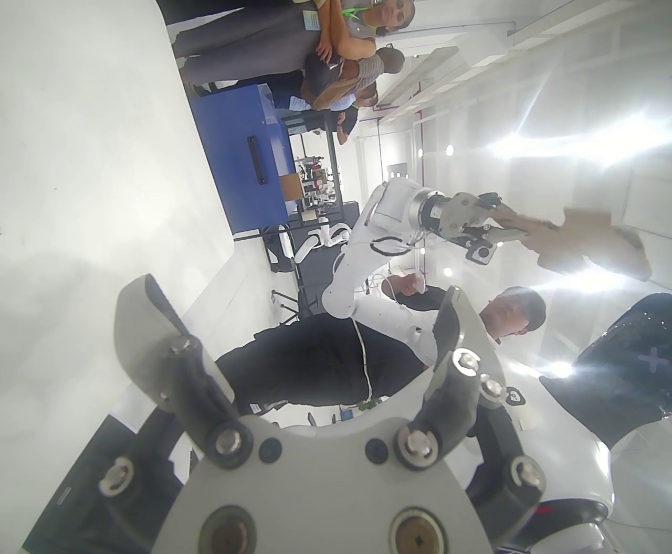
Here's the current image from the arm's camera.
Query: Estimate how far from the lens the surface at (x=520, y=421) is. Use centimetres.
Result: about 33.1 cm
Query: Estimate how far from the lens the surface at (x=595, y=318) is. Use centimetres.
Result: about 378.2 cm
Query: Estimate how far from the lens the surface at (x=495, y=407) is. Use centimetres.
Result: about 8.1 cm
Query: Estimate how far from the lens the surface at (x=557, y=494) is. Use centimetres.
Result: about 27.4 cm
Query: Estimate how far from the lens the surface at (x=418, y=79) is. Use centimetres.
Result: about 589.3 cm
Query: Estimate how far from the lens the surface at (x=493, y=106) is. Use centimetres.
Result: about 462.8 cm
